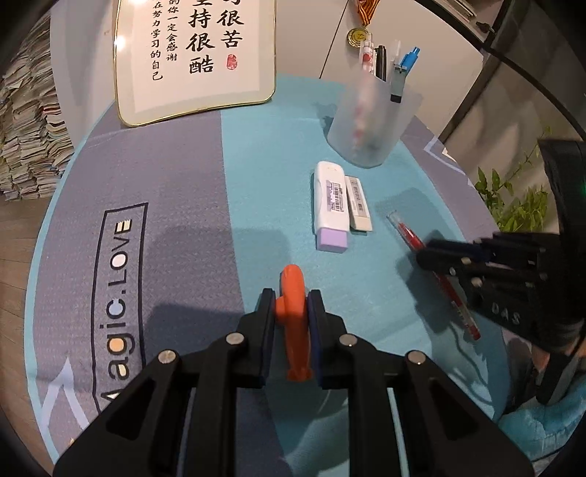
distance camera the spot at <263, 76>
Answer in m.
0.222 m.

which of the spot at <412, 222> and the spot at <355, 235> does the camera see from farther away
The spot at <412, 222> is further away.

Identify the one closer to the camera: the spot at <255, 70> or the spot at <409, 355>.
The spot at <409, 355> is nearer the lens.

